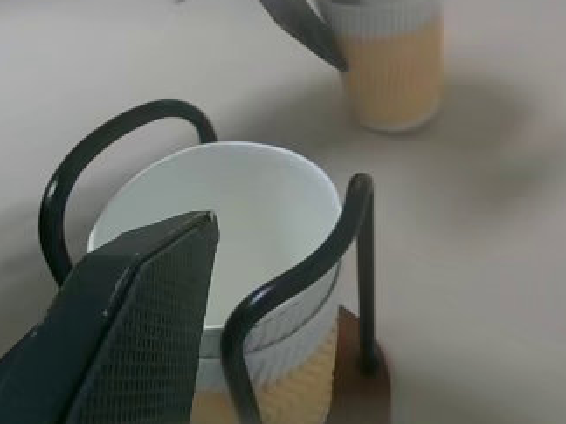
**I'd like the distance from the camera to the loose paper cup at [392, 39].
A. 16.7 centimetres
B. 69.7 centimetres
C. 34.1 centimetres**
C

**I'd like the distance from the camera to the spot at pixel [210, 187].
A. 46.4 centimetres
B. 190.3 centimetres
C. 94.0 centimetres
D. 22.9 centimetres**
D

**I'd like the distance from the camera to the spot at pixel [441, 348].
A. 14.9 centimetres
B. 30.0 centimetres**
B

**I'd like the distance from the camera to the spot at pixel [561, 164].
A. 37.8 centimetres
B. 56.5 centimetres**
A

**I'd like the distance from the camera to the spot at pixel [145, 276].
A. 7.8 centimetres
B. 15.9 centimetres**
A

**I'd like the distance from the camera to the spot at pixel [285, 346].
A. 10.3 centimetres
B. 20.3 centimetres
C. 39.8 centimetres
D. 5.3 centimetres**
B

